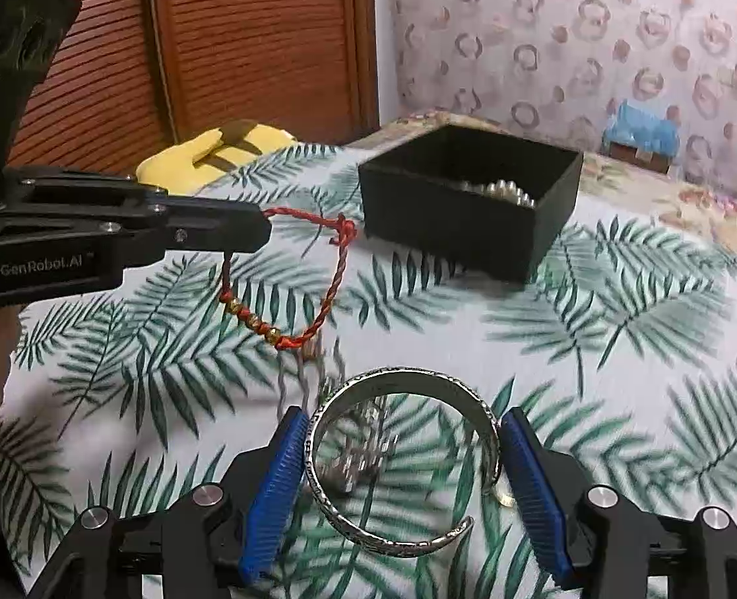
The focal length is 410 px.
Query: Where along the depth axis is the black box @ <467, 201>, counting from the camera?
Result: About 0.229 meters
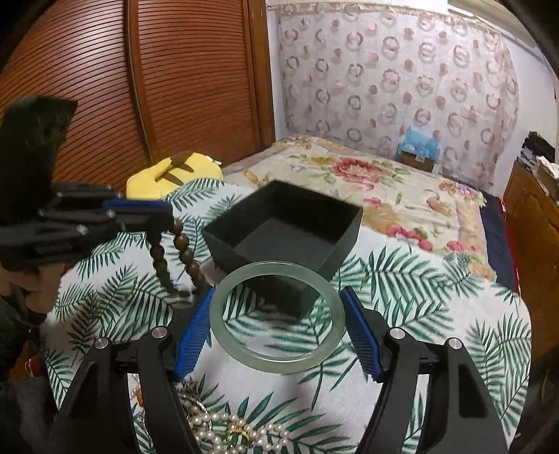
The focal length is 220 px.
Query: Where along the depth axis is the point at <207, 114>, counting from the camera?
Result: About 0.912 meters
